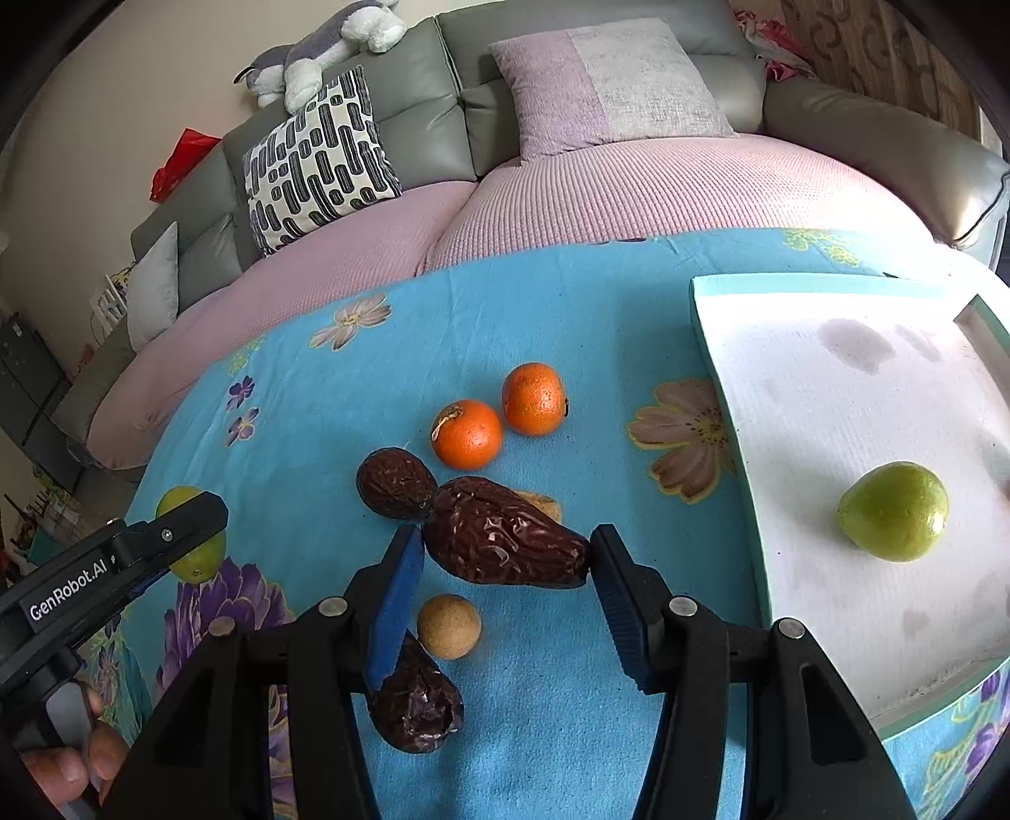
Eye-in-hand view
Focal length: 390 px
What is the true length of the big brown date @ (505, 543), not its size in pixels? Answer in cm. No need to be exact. 5 cm end to end.
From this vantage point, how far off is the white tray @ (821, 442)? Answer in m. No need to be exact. About 0.14 m.
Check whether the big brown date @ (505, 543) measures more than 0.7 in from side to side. yes
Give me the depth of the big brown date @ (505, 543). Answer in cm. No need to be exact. About 11 cm.
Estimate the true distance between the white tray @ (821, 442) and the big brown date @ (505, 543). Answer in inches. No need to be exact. Estimated: 6 in.
